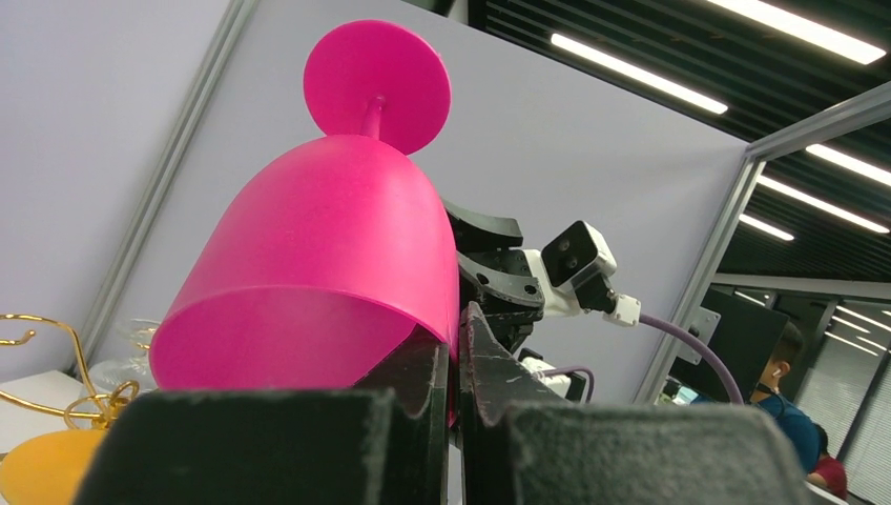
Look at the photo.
From the lens, the pink cup is about 11 cm away.
Measured sideways from the fingers, the position of the pink cup is 3 cm to the left.
